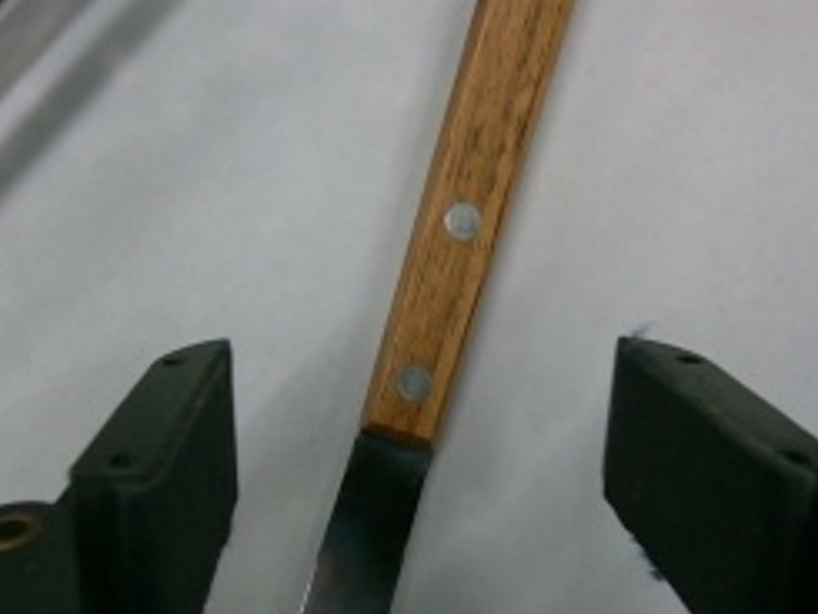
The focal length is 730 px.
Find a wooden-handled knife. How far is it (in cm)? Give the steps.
Position in the image: (342, 598)
Edges: (390, 328), (463, 350)
Size in pixels = sqrt((463 - 390)^2 + (350 - 328)^2) = 76 px
Real size ≈ 1.3 cm
Depth = focal length * real size / size in pixels = 730 * 1.3 / 76 = 12.5 cm
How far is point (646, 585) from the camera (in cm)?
12.2
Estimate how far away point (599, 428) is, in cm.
12.5
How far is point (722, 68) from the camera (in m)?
0.131
